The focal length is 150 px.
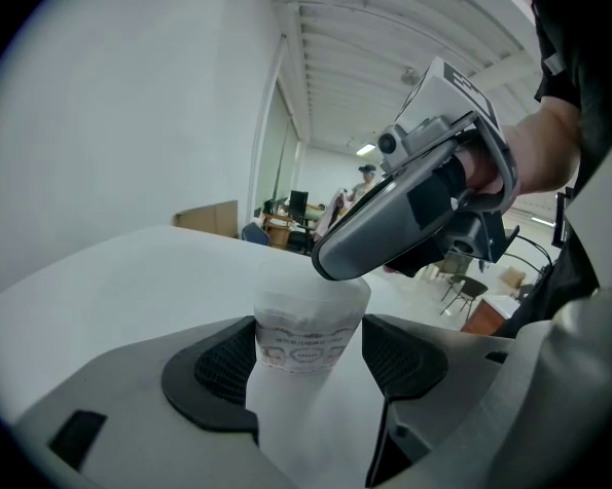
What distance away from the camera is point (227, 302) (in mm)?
166

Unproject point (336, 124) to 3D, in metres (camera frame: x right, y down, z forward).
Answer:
(0.775, -3.011, 3.272)

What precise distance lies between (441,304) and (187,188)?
344.0cm

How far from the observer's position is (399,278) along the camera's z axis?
260.8 cm

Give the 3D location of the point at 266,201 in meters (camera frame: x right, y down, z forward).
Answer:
(-0.706, -0.772, 2.698)

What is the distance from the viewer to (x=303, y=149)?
4216 millimetres

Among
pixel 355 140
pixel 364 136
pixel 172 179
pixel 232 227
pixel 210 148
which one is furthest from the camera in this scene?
pixel 355 140

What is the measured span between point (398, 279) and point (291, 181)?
3832 millimetres

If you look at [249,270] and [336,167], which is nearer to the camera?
[249,270]

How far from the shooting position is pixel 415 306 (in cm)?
193.1

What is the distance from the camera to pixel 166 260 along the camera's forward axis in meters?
0.212

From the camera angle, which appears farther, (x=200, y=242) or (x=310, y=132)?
(x=310, y=132)

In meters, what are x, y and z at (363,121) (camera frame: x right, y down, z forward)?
(1.278, -2.725, 2.775)

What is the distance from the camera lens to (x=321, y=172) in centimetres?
440.9

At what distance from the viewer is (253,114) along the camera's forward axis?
39.98 inches

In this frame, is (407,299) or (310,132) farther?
(310,132)

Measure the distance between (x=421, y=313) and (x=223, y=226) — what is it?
259.2 centimetres

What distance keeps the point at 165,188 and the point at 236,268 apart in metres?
0.580

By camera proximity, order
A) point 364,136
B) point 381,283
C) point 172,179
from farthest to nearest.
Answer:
point 364,136 > point 172,179 > point 381,283

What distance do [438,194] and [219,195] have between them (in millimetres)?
1103

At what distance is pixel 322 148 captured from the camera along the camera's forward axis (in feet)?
13.920

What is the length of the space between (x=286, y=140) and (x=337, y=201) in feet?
6.942

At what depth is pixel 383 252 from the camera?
2.88 inches
